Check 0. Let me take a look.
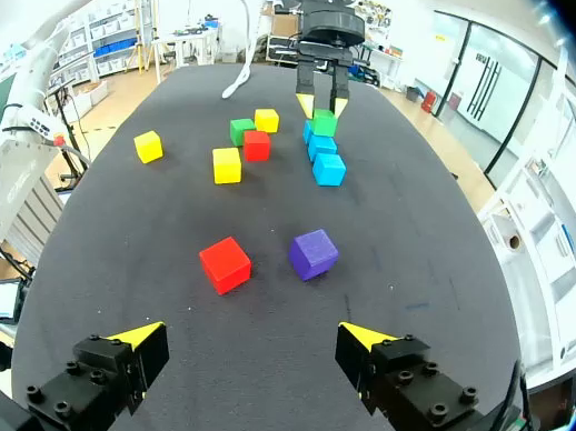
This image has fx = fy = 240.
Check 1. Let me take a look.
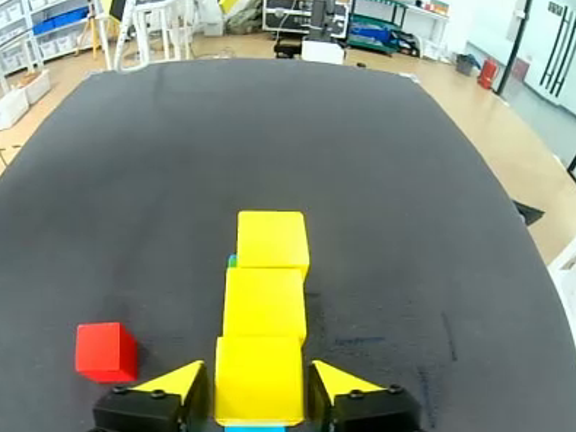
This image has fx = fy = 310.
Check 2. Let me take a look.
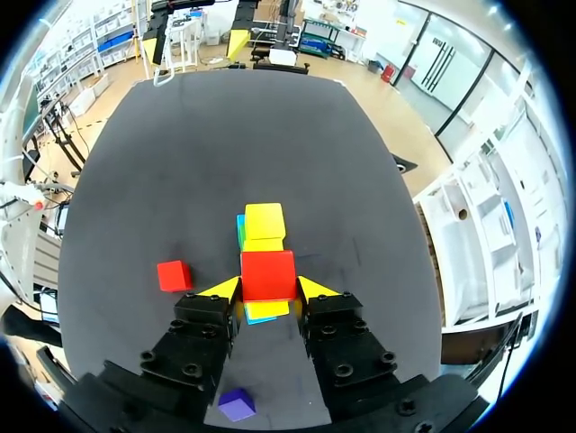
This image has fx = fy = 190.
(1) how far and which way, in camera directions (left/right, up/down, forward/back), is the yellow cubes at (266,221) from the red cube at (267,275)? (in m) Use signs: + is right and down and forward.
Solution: [-0.003, -0.030, 0.043]
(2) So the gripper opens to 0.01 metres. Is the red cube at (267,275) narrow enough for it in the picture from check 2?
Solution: No.
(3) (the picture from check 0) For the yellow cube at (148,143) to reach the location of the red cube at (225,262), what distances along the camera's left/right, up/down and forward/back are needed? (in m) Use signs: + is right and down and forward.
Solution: [0.121, 0.146, -0.088]
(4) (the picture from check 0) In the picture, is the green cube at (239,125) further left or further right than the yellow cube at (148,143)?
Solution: right
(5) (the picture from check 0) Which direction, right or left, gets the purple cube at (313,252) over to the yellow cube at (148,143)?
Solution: left
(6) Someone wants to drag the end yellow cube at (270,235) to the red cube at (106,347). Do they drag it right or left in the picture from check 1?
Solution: left
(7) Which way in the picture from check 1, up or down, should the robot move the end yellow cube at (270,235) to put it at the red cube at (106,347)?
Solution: down
